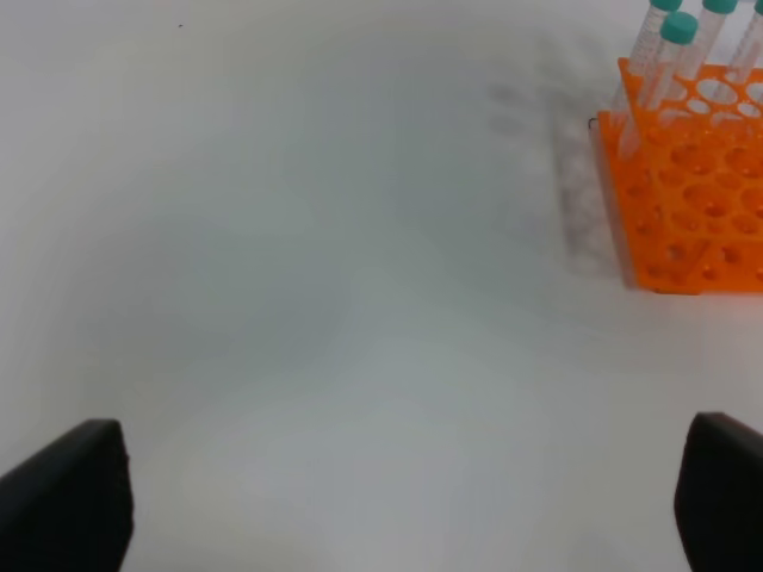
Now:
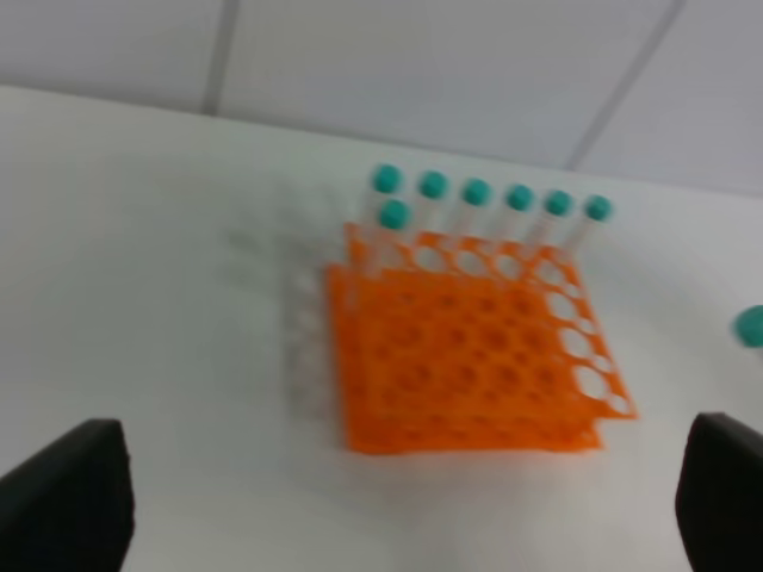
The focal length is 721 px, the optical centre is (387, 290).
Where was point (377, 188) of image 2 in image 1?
[655, 6]
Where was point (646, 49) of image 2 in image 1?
out of view
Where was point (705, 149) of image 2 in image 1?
out of view
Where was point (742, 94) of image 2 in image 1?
out of view
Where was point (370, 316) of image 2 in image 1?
[652, 149]
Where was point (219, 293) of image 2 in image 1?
[488, 146]
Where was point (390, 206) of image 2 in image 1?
[675, 18]
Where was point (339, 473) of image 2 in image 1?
[627, 310]
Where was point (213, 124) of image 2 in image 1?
out of view
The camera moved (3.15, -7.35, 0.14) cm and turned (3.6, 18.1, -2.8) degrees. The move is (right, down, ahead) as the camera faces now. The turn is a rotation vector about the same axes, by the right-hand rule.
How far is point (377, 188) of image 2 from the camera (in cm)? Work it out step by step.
Match in image 1: (655, 6)
Lens distortion: small
Corrected for the turn = (655, 6) rotated by (-3.6, -18.1, 2.8) degrees = (424, 80)
Disparity in y = 80 - 188 = -108 px
Pixels from centre = 80 - 290 = -210 px
Depth = (focal length · move down - pixels from centre · move ahead) / disparity = (721 · (-7.35) - (-210) · 0.14) / (-108) = (-5299.35 - (-29.4)) / (-108) = -5269.95 / (-108) = 48.8 cm
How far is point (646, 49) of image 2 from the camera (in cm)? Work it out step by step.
Match in image 1: out of view, so can't triangulate
Depth by eye ≈ 68.5 cm
